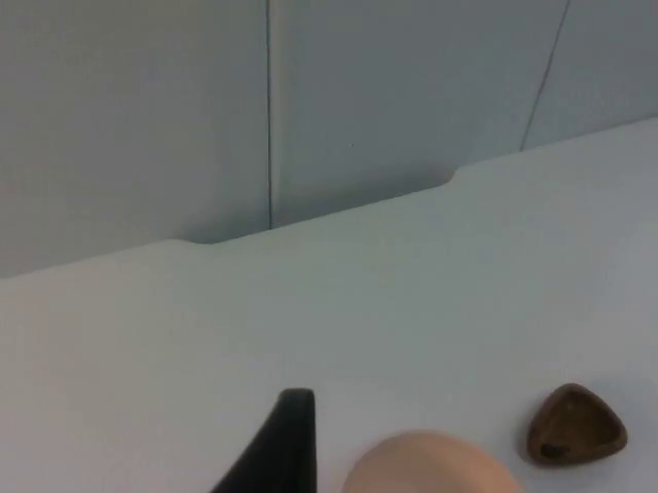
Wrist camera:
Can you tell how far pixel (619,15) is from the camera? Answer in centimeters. About 82.9 cm
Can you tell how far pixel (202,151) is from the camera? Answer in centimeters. About 67.9 cm
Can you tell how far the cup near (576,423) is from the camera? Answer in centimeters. About 59.0 cm
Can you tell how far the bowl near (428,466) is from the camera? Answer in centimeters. About 51.8 cm
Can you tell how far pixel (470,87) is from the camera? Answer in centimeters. About 79.9 cm
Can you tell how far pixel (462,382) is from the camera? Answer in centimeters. About 63.0 cm
